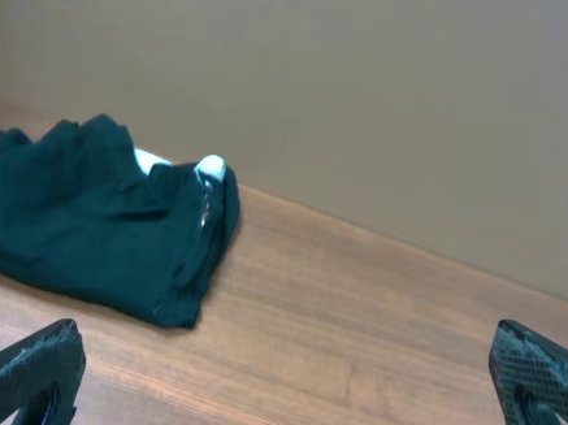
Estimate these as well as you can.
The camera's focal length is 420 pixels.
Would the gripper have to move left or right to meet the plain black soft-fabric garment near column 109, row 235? left
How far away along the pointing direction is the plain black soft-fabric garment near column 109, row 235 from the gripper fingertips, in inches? approx. 10.4 inches
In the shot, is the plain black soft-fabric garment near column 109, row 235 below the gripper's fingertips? no
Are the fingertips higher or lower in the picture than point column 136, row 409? higher
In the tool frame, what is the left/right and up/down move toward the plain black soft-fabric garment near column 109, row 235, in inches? 6.7 inches to the left, 5.4 inches down
